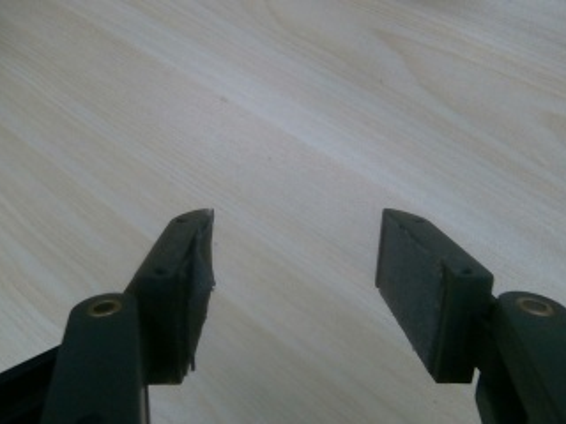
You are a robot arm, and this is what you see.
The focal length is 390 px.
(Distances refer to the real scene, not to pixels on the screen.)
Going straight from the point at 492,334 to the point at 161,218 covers 15.1 cm.
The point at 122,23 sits 21.9 cm from the camera.
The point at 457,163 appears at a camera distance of 17.2 cm.
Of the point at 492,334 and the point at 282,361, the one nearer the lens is the point at 492,334.
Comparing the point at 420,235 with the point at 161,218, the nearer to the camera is the point at 420,235.
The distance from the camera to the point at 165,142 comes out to 19.5 cm.
